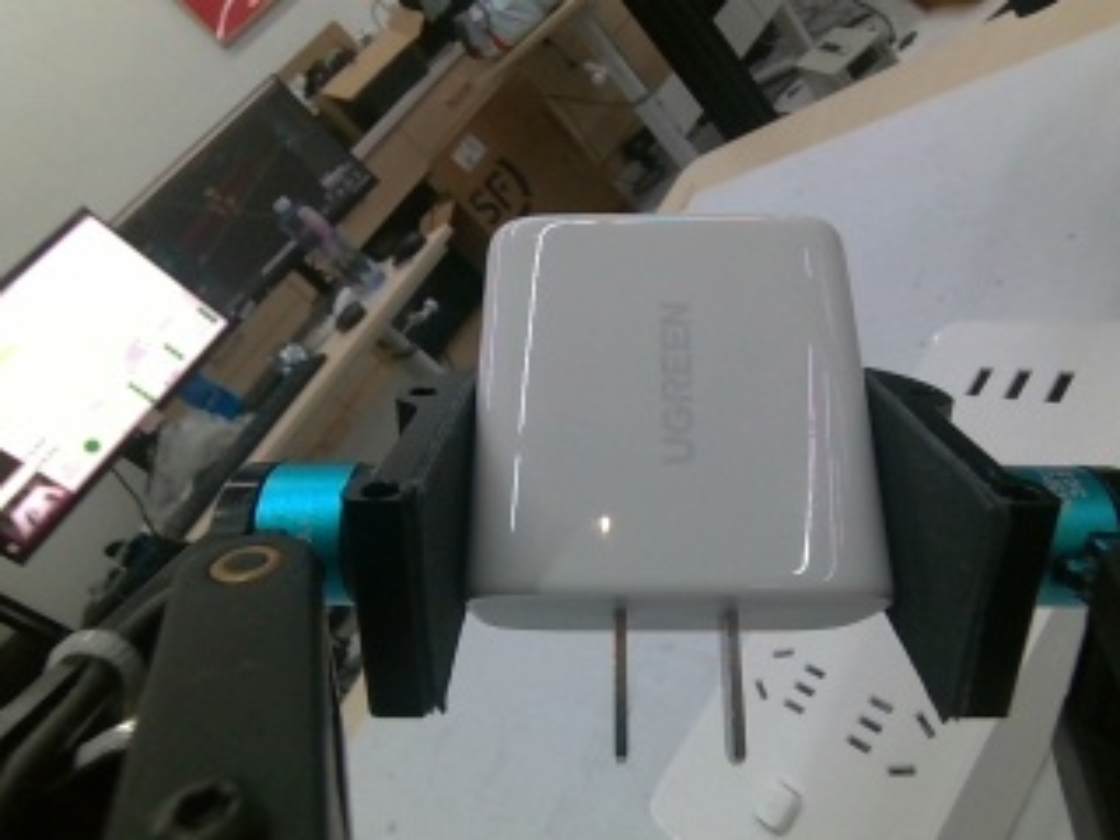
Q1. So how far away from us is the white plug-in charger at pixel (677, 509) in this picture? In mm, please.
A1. 92

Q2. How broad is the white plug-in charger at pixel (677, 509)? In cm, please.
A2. 5.1

